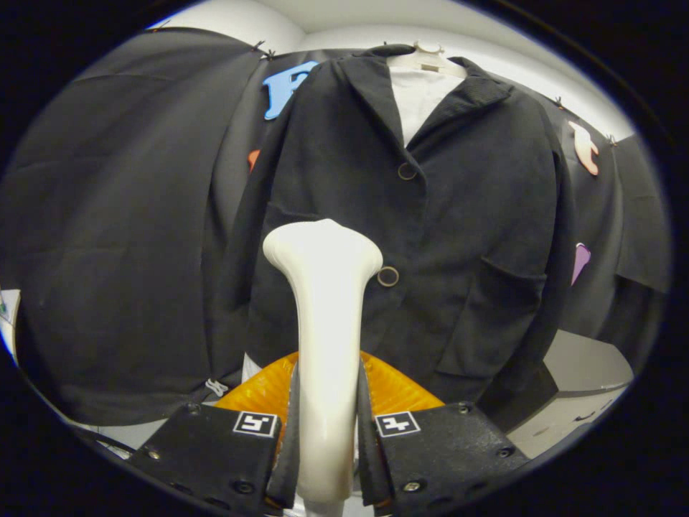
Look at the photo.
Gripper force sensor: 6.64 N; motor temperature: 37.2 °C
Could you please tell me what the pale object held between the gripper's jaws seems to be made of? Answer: It seems to be made of smooth, glossy plastic.
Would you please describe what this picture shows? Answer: A gripper with orange-yellow parts holds a smooth cream-coloured device in front of a dark buttoned jacket on a hanger, with black cloth and a few colourful shapes behind it.
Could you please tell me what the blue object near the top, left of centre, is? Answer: It is a blue shape that looks like a letter, partly hidden by the dark garment.
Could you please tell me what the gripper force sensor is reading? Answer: It reads 6.64 N.
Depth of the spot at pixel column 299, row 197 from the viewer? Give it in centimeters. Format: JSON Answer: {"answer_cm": 25.6}
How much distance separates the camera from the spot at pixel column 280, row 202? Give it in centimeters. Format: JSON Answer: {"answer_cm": 26.4}
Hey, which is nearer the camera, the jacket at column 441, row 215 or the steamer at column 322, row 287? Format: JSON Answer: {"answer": "steamer"}
